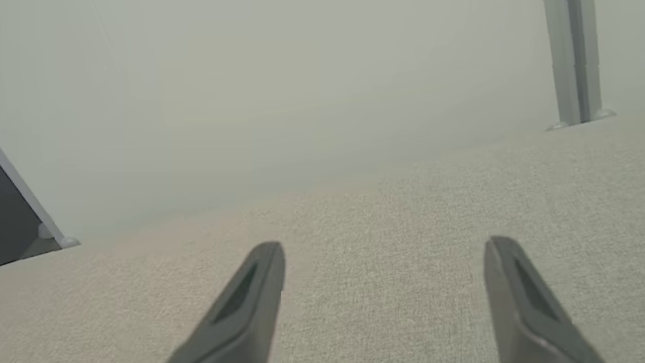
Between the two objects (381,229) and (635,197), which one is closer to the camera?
(635,197)

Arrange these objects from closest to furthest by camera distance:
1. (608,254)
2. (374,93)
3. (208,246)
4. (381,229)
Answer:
(608,254) → (381,229) → (208,246) → (374,93)

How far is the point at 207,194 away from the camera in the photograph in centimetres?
93.8

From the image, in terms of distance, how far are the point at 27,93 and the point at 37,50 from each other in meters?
0.087

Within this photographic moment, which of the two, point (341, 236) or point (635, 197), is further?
point (341, 236)

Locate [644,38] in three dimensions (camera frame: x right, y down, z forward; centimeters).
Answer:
(46.7, -20.9, 68.6)

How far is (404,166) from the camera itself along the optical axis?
19.70 inches

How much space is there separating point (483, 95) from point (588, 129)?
332 millimetres

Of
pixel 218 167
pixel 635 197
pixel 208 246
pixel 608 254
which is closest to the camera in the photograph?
pixel 608 254

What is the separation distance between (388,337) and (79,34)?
763 mm

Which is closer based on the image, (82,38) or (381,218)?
(381,218)

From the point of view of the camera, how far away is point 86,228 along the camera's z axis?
102.9cm

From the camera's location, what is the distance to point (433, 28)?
0.735m

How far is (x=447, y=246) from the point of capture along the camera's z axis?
348 mm

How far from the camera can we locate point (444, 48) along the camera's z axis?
2.442ft

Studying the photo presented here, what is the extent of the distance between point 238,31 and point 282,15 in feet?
0.247

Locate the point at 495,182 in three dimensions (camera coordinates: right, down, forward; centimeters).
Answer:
(14.6, 0.1, 40.9)

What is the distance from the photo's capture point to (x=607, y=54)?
0.704m

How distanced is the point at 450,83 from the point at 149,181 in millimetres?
566

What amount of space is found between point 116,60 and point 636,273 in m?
0.810

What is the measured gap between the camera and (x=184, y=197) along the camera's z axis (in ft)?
3.128

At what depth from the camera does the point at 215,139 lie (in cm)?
88.3

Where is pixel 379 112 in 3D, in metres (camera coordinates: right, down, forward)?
(0.092, -0.111, 0.807)
